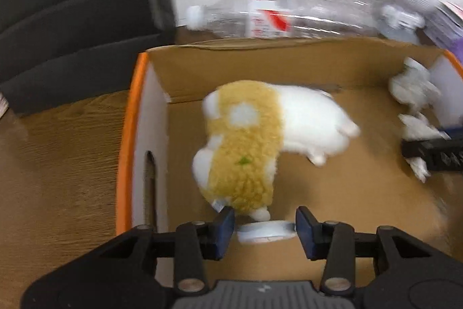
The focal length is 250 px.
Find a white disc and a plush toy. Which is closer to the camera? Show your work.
White disc: at (267, 230), depth: about 13.6 cm
Plush toy: at (260, 140), depth: about 16.8 cm
Compare the depths: 13.6 < 16.8
Closer: white disc
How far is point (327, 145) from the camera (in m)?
0.195
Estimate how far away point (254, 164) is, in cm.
15.9
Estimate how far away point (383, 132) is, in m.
0.244
